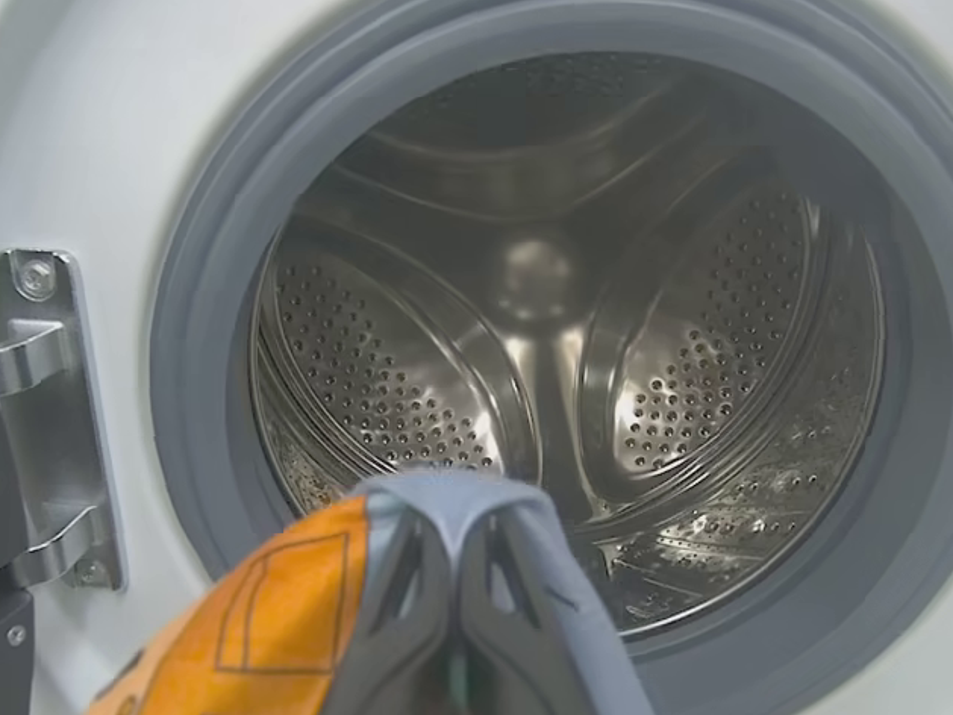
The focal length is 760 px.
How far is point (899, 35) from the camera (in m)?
0.227
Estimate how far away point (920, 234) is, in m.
0.252
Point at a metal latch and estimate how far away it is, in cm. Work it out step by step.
Location: (29, 371)
Opposite edges: (10, 250), (62, 579)
Size in pixels = √((62 - 10)² + (579 - 250)²) = 333 px
Actual size ≈ 12.0 cm
Depth = focal length × actual size / size in pixels = 760 × 12.0 / 333 = 27.4 cm
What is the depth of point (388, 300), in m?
0.575
